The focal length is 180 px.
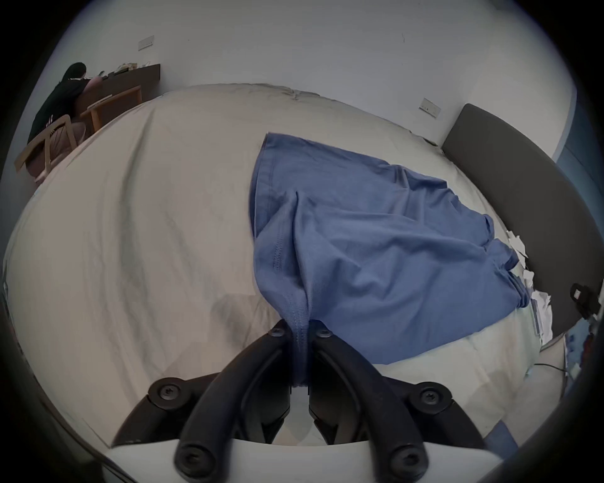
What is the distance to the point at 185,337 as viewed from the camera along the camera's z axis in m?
0.10

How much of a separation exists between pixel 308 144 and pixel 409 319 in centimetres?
30.4

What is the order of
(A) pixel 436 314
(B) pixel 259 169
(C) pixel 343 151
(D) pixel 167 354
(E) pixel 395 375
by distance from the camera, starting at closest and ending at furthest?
1. (D) pixel 167 354
2. (E) pixel 395 375
3. (A) pixel 436 314
4. (B) pixel 259 169
5. (C) pixel 343 151

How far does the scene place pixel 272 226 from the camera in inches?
6.65

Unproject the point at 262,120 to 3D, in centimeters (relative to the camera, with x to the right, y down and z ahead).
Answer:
(-9.6, -29.4, 36.1)

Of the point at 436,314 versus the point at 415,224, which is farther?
the point at 415,224

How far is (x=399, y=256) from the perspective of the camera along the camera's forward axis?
190 mm

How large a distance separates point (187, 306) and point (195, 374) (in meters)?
0.05

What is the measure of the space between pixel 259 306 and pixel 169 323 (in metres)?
0.07

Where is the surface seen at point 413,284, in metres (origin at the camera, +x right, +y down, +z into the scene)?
(0.125, 0.047, 0.173)

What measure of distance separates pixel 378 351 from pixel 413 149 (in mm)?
773

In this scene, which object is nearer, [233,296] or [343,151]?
[233,296]

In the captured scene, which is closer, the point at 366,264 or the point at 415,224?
the point at 366,264

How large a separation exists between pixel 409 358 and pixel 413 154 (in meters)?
0.65

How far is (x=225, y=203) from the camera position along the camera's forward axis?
0.589ft

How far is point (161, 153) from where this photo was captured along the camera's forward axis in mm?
215

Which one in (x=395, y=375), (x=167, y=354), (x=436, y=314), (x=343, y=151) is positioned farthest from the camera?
(x=343, y=151)

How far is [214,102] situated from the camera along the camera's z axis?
0.44m

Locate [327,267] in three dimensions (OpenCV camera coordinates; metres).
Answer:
(0.021, 0.021, 0.150)

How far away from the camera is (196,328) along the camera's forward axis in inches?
4.23

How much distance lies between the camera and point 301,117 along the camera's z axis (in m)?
0.43

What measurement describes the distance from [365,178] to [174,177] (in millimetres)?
286

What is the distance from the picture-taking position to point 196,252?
0.14 meters
